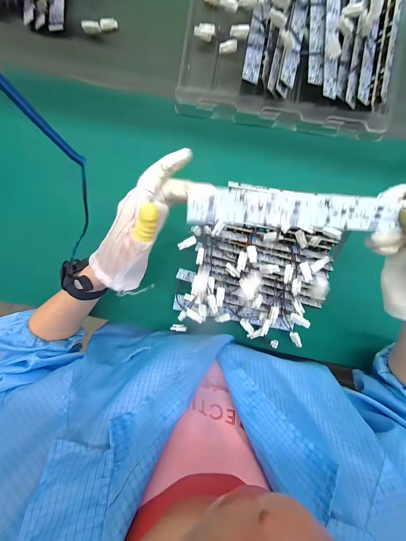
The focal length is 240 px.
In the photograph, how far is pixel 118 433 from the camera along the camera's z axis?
8.02 inches

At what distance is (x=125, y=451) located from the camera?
19.2cm

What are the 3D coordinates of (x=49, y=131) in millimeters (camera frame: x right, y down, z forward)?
(-156, -141, 239)

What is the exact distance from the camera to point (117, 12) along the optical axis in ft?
1.233

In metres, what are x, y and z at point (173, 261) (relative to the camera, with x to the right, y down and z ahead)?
(-0.056, -0.017, 0.449)

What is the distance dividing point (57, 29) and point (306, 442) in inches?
25.41

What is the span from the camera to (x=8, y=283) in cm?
57.0

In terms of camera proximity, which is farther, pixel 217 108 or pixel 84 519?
pixel 217 108

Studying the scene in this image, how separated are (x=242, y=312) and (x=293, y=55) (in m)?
0.377

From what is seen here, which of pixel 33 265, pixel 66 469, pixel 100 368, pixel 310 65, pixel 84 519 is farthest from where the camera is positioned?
pixel 33 265

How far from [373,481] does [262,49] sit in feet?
1.756

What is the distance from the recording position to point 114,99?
38.2 cm

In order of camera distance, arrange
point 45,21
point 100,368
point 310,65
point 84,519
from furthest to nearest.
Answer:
point 45,21 > point 310,65 > point 100,368 > point 84,519

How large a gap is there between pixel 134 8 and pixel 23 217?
480 millimetres

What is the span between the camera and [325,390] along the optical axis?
304 mm

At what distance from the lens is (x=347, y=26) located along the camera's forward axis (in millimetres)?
314

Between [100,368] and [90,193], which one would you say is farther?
[90,193]

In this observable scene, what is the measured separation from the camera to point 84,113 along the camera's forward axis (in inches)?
13.92

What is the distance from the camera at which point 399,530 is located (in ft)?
0.631

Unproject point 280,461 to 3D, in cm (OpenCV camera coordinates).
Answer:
(6.5, 16.1, 19.9)

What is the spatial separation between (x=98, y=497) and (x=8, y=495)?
0.246 feet

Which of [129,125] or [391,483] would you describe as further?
[129,125]

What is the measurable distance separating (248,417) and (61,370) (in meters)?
0.217
